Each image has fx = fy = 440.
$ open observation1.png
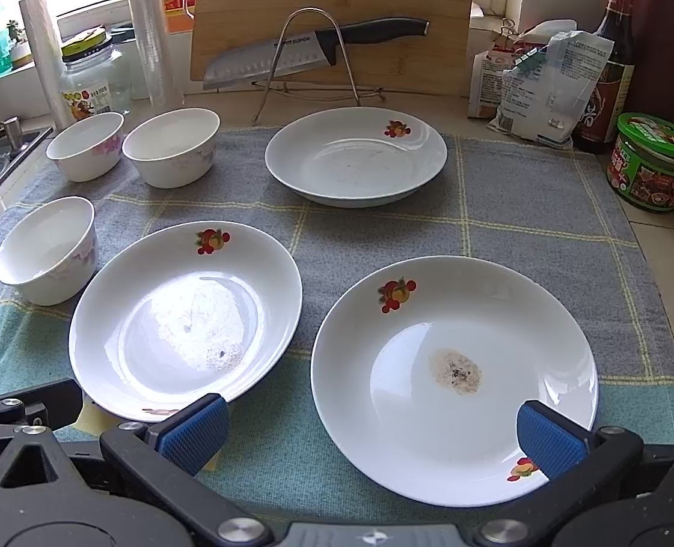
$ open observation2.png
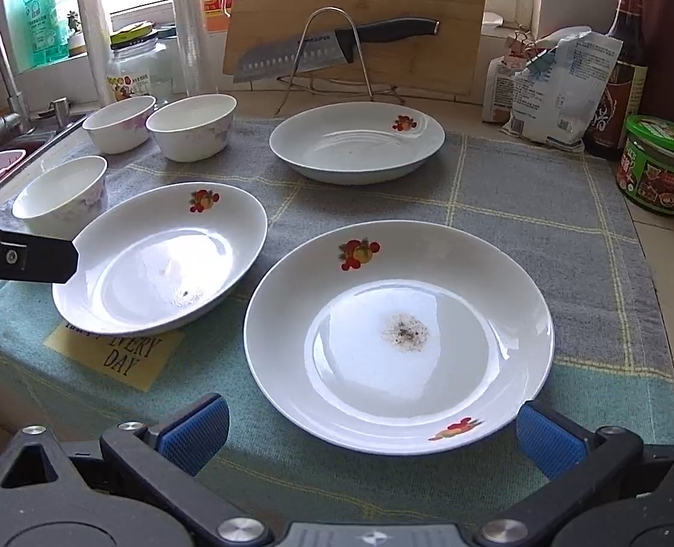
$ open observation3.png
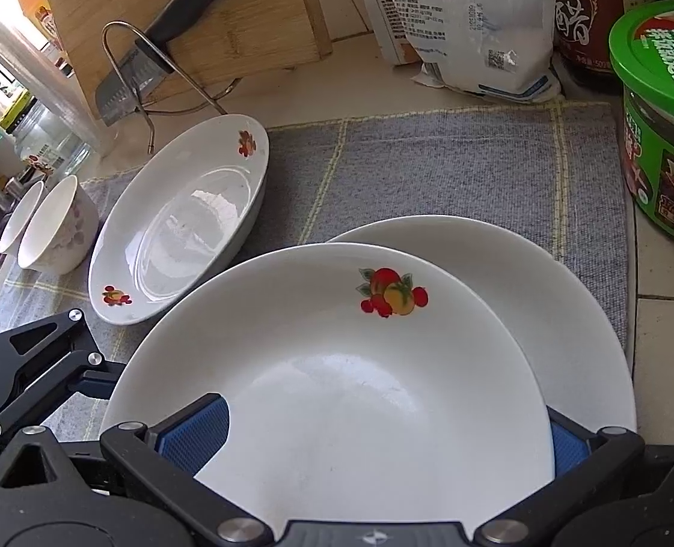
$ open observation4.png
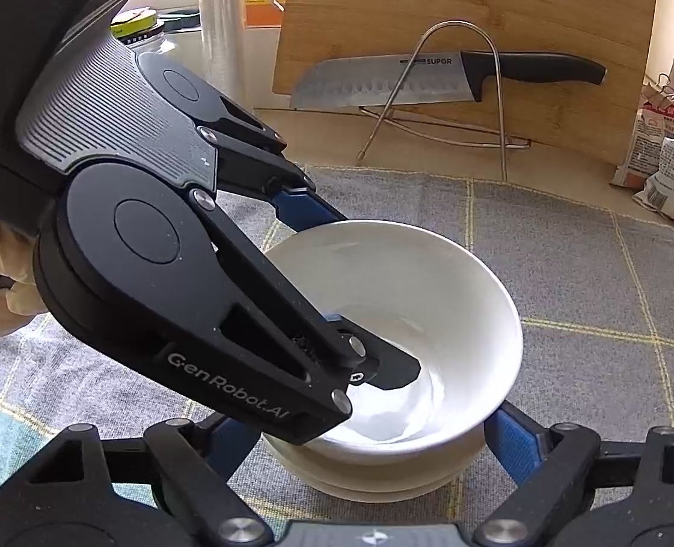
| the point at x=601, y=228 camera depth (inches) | 14.1 |
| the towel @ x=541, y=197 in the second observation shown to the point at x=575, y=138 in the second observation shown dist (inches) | 4.9 |
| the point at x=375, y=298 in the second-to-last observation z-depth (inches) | 6.2 |
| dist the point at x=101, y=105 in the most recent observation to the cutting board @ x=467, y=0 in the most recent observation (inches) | 14.3 |
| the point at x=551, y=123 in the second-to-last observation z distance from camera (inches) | 8.8 |
